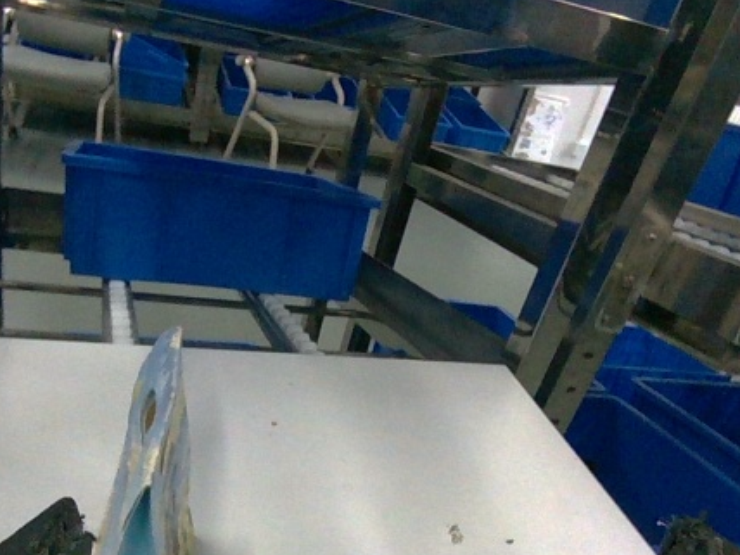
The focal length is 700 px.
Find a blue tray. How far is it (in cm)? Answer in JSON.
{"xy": [151, 215], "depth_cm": 100.4}
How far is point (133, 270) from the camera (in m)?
1.034
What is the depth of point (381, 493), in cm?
53.2
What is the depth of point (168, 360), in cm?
35.4
